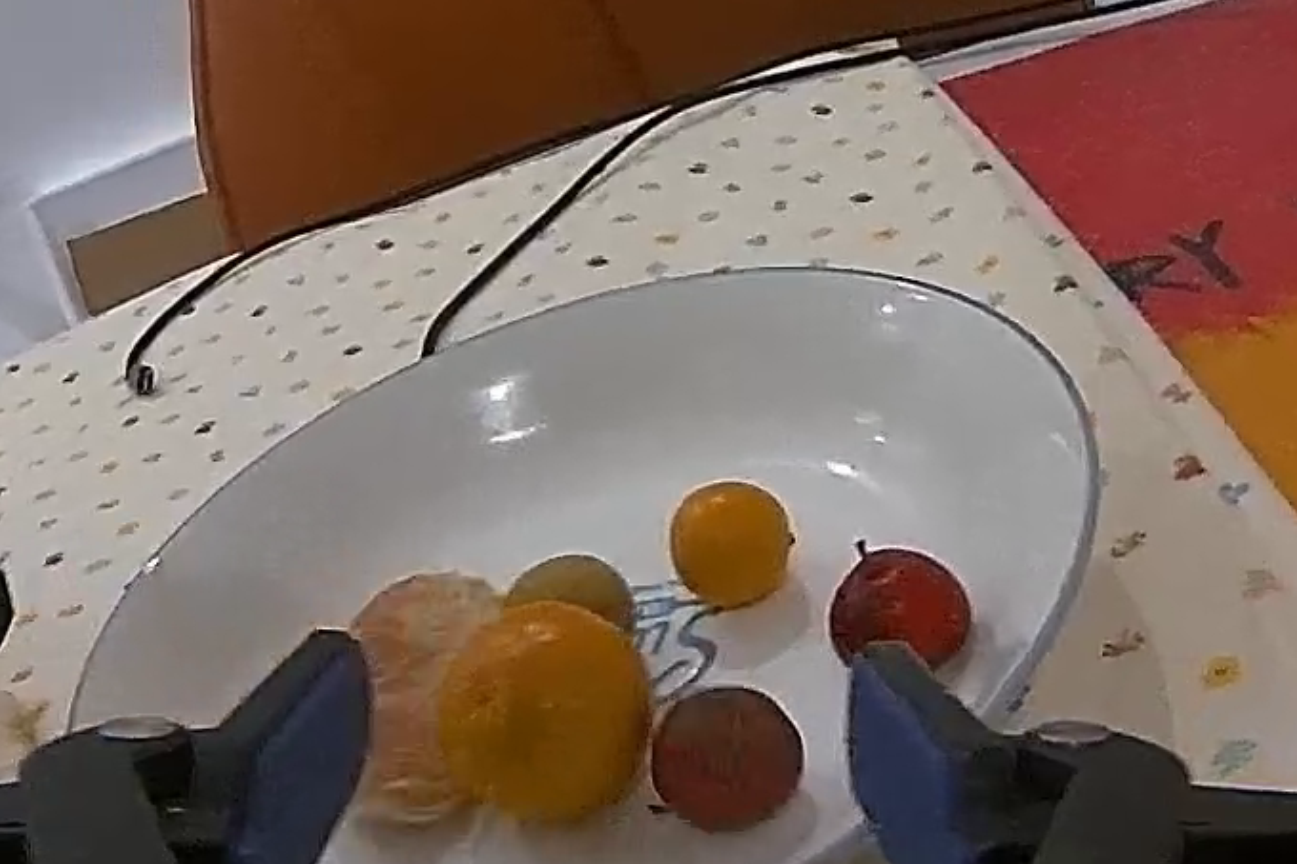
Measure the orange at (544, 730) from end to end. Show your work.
Real span: about 3.9 cm
Edge pixels: (544, 601), (544, 821)
Apparent span = 821 - 601 = 220 px
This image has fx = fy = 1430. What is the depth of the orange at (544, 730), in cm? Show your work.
Distance = focal length * real span / apparent span = 1430 * 3.9 / 220 = 25.4 cm
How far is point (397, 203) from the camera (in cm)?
59.2
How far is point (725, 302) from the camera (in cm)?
33.8
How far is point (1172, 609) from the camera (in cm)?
24.2
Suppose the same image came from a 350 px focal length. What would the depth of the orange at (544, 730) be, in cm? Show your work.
Distance = focal length * real span / apparent span = 350 * 3.9 / 220 = 6.2 cm
